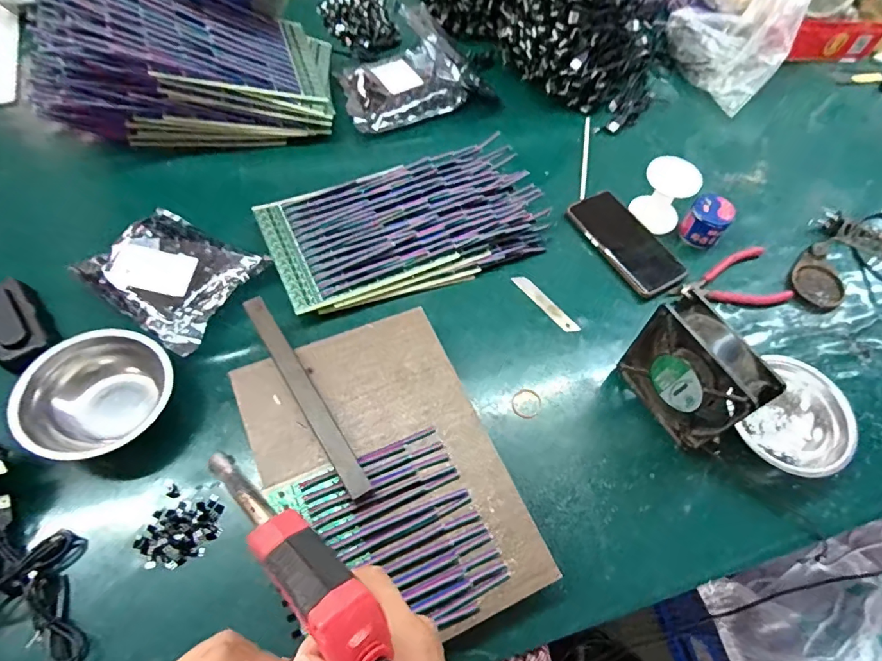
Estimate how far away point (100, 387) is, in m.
0.41
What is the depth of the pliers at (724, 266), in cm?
56.9
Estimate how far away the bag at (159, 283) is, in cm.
49.4
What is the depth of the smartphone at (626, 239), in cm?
58.7
